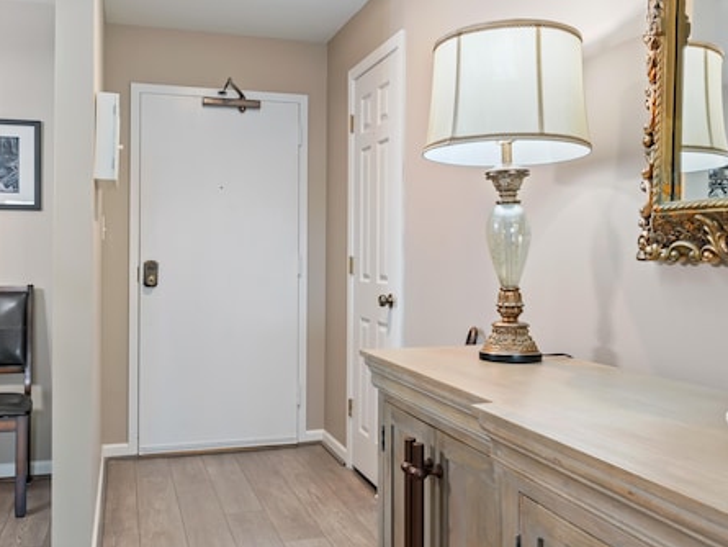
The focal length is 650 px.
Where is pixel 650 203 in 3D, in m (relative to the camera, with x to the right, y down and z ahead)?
(0.61, -0.15, 1.41)

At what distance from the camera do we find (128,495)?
3.01 meters

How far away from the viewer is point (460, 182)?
7.72ft

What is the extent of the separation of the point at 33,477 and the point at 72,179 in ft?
6.44

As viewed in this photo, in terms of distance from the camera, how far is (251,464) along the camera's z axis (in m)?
3.50

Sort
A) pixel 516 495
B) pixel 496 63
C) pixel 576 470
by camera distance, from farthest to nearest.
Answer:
pixel 496 63, pixel 516 495, pixel 576 470

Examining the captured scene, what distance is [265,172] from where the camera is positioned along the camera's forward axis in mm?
3817

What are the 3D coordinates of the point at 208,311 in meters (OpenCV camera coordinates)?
(-0.91, 0.22, 3.72)

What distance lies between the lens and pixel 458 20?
2.39 metres

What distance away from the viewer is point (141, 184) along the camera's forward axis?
357 centimetres

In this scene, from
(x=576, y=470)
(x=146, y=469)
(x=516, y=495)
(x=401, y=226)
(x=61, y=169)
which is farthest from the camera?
(x=146, y=469)

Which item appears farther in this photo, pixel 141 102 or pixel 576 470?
pixel 141 102

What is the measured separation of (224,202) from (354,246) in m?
0.85

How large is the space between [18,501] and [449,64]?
2567mm

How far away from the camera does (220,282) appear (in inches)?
147

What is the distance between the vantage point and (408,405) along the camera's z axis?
4.73ft

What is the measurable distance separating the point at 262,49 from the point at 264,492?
2484 millimetres

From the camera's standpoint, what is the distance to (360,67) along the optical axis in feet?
10.9

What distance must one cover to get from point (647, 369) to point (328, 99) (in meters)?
2.88

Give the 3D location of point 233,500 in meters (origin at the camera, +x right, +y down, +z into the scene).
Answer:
(-0.61, 1.05, 2.97)

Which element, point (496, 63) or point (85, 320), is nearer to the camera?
point (496, 63)

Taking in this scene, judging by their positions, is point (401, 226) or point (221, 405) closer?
point (401, 226)

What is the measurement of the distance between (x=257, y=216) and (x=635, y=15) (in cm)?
261
